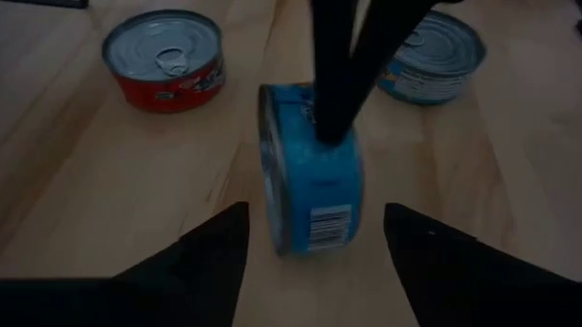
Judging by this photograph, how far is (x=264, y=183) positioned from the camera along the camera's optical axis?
0.199 meters

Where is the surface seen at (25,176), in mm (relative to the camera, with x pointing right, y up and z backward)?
(-170, -8, -195)

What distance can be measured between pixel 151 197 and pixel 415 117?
19.7 centimetres

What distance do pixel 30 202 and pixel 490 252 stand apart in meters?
0.235

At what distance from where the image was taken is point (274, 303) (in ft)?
0.523

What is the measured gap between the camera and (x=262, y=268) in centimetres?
16.9

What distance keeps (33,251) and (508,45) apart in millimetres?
411

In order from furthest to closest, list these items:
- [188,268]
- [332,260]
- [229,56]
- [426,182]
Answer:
[229,56]
[426,182]
[332,260]
[188,268]

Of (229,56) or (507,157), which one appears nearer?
(507,157)

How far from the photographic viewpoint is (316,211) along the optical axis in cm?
11.5

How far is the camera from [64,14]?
11.51 inches

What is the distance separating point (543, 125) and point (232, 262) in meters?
0.270

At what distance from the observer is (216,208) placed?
188 mm

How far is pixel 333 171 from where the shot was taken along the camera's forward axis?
0.364 ft

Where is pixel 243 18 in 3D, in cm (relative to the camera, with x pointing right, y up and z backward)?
(-4.7, 14.2, -30.0)

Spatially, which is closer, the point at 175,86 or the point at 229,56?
the point at 175,86

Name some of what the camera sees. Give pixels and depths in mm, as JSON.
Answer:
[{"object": "teal can", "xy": [433, 55], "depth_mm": 234}, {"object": "red can", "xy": [168, 59], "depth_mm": 218}, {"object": "blue-labelled can", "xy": [311, 181], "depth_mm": 110}]

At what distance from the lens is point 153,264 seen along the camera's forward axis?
0.206 feet
